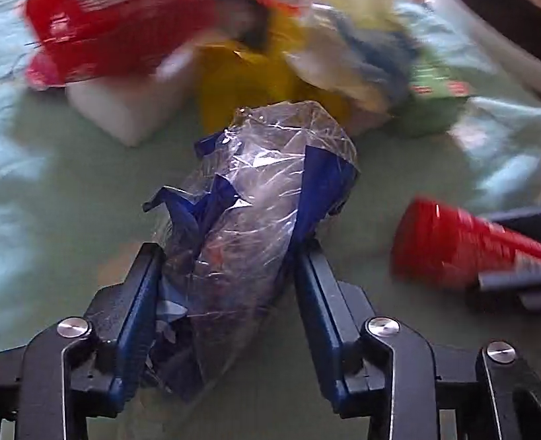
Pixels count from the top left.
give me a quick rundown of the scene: Black gripper fingers are on either side of a crumpled piece of plastic in the middle of the view. A blurry pile of colourful items sits along the top, and there's a rounded object over at the right edge. It's all on a dull greenish-grey surface.
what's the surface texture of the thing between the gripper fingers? crinkled and shiny
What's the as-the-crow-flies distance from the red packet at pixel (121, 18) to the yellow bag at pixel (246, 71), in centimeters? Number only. 5.5
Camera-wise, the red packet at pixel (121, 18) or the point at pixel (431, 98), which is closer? red packet
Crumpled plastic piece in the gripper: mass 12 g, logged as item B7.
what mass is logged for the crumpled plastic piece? Its logged mass is 12 g.
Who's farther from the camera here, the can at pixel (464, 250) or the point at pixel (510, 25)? point at pixel (510, 25)
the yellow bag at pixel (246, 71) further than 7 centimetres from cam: Yes.
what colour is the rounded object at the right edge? It's red.
